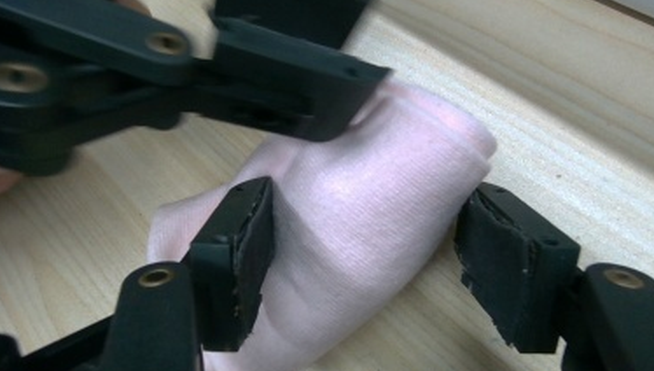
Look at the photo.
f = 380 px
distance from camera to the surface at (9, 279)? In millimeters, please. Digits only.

138

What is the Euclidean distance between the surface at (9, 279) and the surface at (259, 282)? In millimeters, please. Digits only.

120

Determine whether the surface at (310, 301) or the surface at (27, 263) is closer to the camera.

surface at (310, 301)

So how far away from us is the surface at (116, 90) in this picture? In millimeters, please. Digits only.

68

